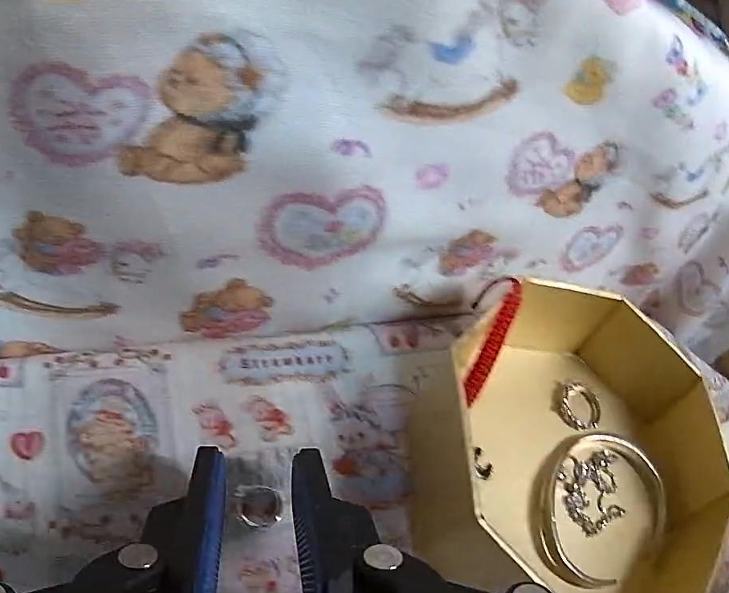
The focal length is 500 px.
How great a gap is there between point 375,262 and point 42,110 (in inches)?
4.19

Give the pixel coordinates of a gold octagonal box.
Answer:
(681, 410)

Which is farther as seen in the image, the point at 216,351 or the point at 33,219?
the point at 216,351

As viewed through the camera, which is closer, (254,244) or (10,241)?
(10,241)

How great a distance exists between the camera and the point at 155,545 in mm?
74

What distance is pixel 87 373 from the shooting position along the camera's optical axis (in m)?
0.134

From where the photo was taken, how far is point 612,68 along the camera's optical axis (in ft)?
0.388

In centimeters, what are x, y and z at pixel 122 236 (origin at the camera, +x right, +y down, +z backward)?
(-5.9, -1.6, -11.1)

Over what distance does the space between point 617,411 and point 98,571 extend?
200 mm

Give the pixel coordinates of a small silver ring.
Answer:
[257, 506]

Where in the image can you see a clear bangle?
(552, 546)

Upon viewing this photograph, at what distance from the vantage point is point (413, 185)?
0.136m

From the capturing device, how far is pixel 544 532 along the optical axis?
5.79 inches

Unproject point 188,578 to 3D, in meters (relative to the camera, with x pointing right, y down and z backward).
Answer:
(-0.027, 0.047, -0.068)

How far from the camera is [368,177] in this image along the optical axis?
127 millimetres

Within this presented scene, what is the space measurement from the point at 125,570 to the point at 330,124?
100 mm

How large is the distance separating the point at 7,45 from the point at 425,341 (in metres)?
0.163

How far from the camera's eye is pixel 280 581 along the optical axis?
11.7 centimetres

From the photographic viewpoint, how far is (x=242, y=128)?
101mm

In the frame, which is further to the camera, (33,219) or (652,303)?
(652,303)
